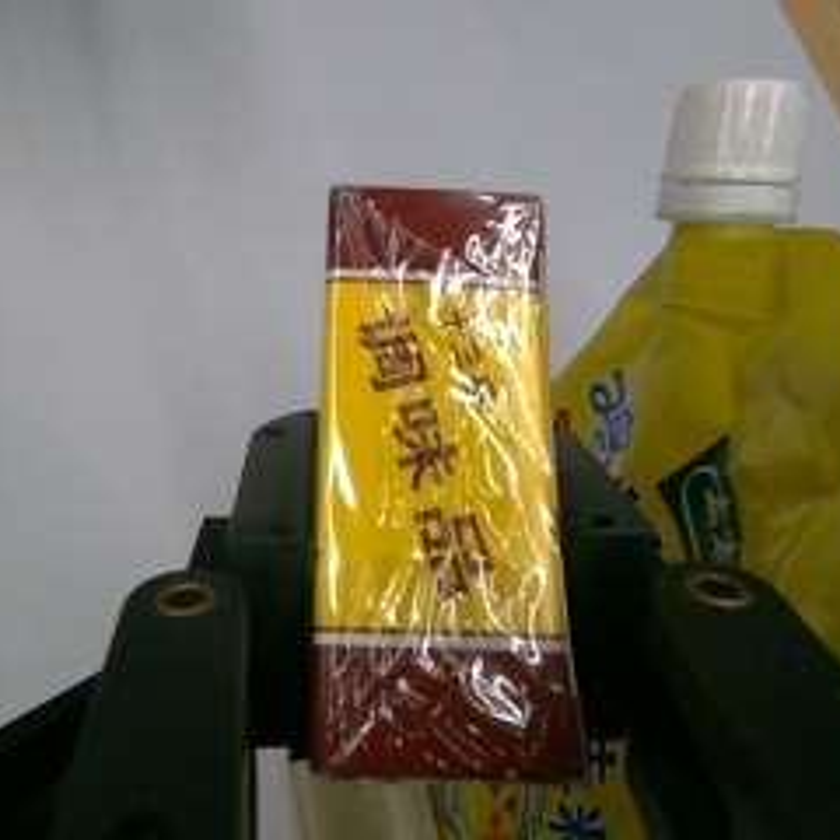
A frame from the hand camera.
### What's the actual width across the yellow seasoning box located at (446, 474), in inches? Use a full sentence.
In reality, the yellow seasoning box located at (446, 474) is 1.0 inches wide.

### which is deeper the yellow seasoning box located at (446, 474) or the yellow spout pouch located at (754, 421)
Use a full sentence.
Looking at the yellow seasoning box located at (446, 474) and the yellow spout pouch located at (754, 421), the one further back is the yellow spout pouch.

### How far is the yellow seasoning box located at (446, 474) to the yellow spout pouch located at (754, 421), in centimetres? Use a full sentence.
The real-world distance between the yellow seasoning box located at (446, 474) and the yellow spout pouch located at (754, 421) is approximately 5.9 centimetres.

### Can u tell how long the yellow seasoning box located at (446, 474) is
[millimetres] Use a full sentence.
The length of the yellow seasoning box located at (446, 474) is about 64 millimetres.

